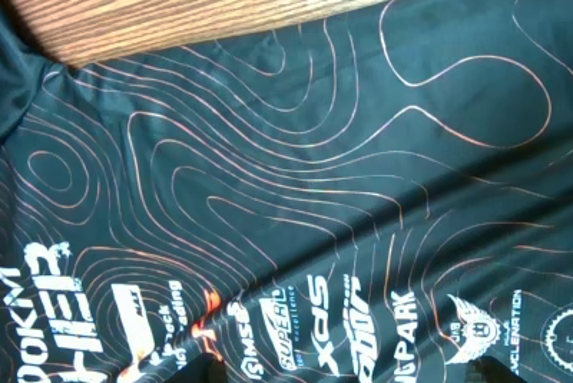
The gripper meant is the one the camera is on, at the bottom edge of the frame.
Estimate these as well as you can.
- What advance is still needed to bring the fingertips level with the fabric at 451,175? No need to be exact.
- Along where the gripper points, the separation between its tips and the fabric at 451,175 is 6 inches.
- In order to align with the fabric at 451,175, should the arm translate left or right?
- In this image, the fabric at 451,175 sits on the gripper's right.
